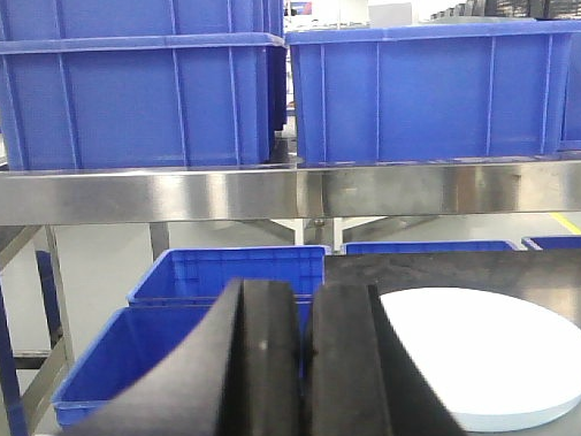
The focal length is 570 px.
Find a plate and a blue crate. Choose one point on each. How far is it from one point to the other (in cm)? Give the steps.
Plate: at (509, 365), depth ≈ 42.5 cm
Blue crate: at (421, 93), depth ≈ 68.7 cm
Offset in the image plane ≈ 24.9 cm
Depth offset = 68.7 − 42.5 = 26.2 cm
Distance = √(offset in the image plane² + depth offset²) = √(24.9² + 26.2²) = 36.1 cm
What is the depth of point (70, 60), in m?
0.68
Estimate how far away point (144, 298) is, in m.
1.24
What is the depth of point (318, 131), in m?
0.70
